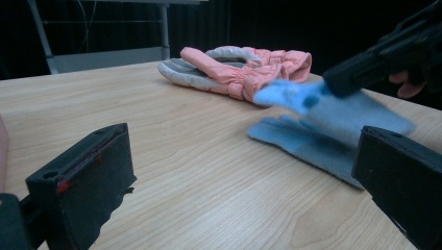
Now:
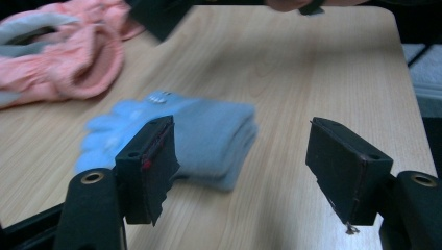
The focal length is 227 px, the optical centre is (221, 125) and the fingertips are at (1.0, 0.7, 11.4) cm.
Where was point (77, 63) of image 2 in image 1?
[266, 79]
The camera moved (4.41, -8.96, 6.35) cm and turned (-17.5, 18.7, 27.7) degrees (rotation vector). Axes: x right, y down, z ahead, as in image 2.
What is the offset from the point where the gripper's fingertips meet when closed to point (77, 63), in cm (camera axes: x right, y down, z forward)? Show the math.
Match in image 1: (266, 79)
Lens distortion: small
Without the rotation = (266, 79) rotated by (17.5, -18.7, -27.7) degrees = (146, 1)
Shift in x = 146 - 77 = 69 px
Pixels from centre = 146 - 221 = -75 px
Depth = (focal length · move right - pixels from centre · move ahead) / shift = (227 · 4.41 - (-75) · 6.35) / 69 = (1001.07 - (-476.25)) / 69 = 1477.32 / 69 = 21.4 cm
Right of the camera = (x - centre x) · depth / focal length = (77 - 221) · 21.4 / 227 = -13.6 cm
Down from the camera = (y - centre y) · depth / focal length = (63 - 125) · 21.4 / 227 = -5.8 cm
Offset = (right, down, depth) - fingertips = (-13.6, -5.8, 21.4) - (1.0, 0.7, 11.4) = (-14.6, -6.5, 10.0) cm
Between the fingers? no
